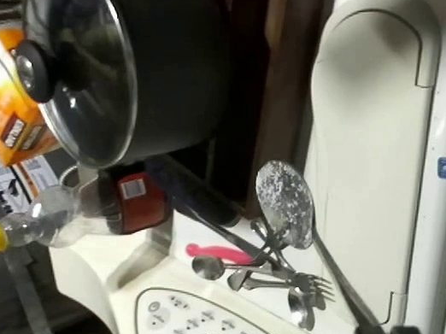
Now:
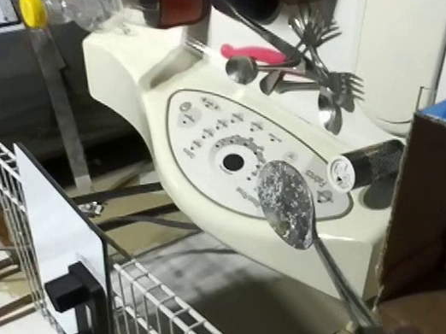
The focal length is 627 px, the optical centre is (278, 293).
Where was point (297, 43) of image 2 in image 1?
[262, 245]
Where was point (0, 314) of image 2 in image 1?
out of view
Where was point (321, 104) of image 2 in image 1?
[292, 303]
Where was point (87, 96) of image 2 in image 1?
[55, 290]
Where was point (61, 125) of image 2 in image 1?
[29, 317]
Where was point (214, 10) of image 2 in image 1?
[176, 213]
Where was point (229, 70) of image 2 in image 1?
[196, 268]
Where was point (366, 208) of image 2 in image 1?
out of view
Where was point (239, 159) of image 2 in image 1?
out of view
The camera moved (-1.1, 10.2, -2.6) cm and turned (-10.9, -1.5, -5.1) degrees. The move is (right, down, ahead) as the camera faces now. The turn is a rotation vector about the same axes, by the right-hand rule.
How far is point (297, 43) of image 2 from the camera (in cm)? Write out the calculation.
Match in image 1: (262, 245)
Lens distortion: small
Without the rotation = (262, 245) rotated by (10.9, 1.5, 5.1) degrees = (288, 121)
Shift in y = 121 − 43 = 78 px
Pixels from centre = 121 − 293 = -172 px
Depth = (focal length × move down − pixels from centre × move ahead) / shift = (627 × 10.2 − (-172) × (-2.6)) / 78 = (6395.4 − 447.2) / 78 = 5948.2 / 78 = 76.3 cm
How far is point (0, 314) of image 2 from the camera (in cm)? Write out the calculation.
Match in image 1: out of view, so can't triangulate
Depth by eye ≈ 103.3 cm
